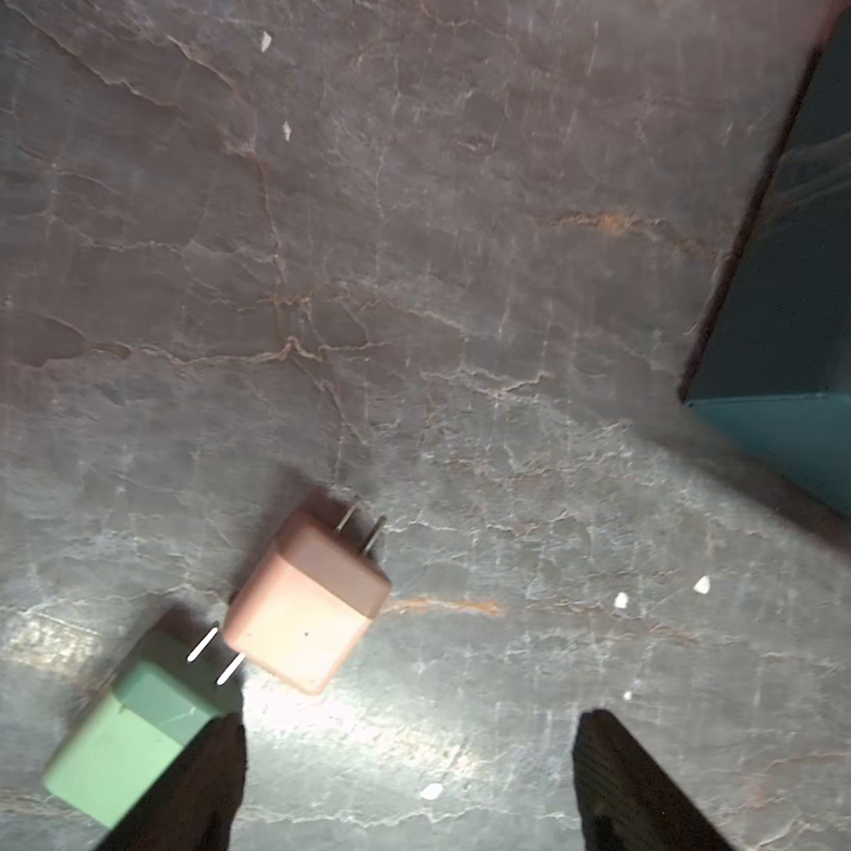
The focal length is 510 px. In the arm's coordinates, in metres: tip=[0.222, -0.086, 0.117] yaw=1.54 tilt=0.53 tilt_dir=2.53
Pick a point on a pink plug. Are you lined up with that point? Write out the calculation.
Pink plug: pixel (310, 612)
Where the gripper would land: (336, 599)
Offset right in the image ≈ -0.009 m
Offset up in the image ≈ -0.003 m
Image right, in the arm's axes = (cos(yaw), sin(yaw)) = (cos(1.54), sin(1.54)) = (0.031, 1.000)
Image up, in the arm's axes = (-sin(yaw), cos(yaw)) = (-1.000, 0.031)
Move = offset right × image right + offset up × image up = -0.009 × (0.031, 1.000) + (-0.003) × (-1.000, 0.031) = (0.003, -0.009) m
New position = tip + move = (0.222, -0.086) + (0.003, -0.009) = (0.225, -0.095) m
Distance to move = √(0.003² + (-0.009)²) = 0.009 m
Lined up (within 0.02 m)? 0.009 < 0.02, so yes
